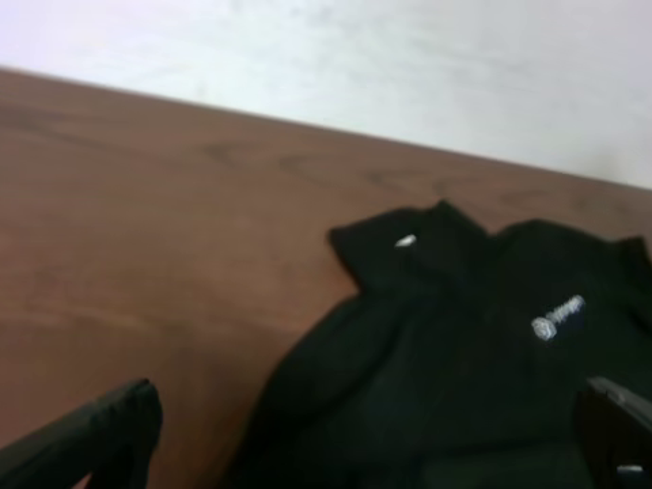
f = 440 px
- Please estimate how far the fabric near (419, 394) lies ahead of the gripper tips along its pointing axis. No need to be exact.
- approx. 0.20 meters
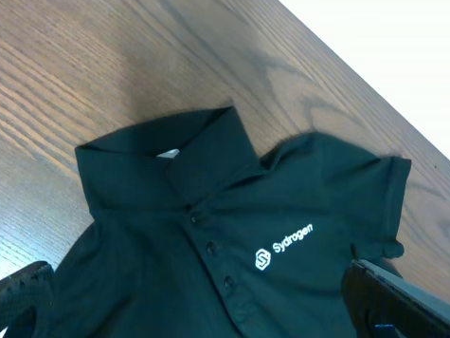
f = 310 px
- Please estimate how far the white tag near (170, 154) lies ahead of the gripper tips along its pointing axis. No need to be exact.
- approx. 0.25 meters
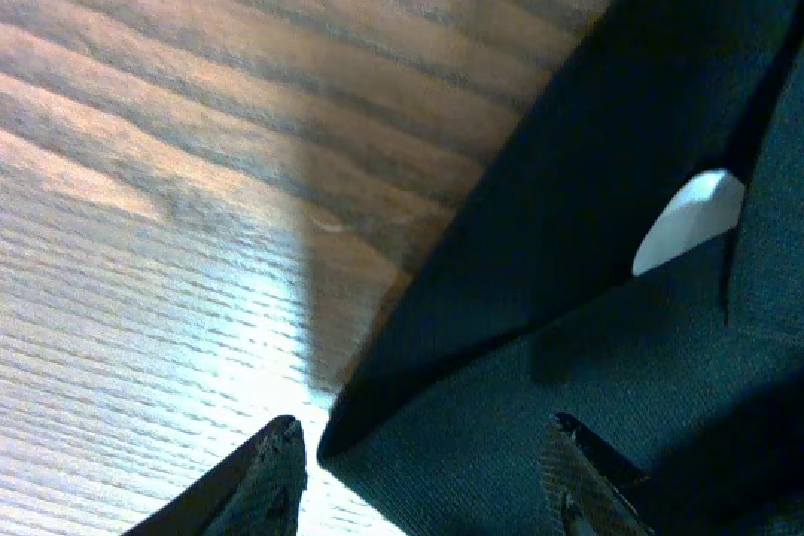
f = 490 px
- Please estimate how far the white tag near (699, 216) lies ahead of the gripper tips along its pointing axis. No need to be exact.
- approx. 0.03 meters
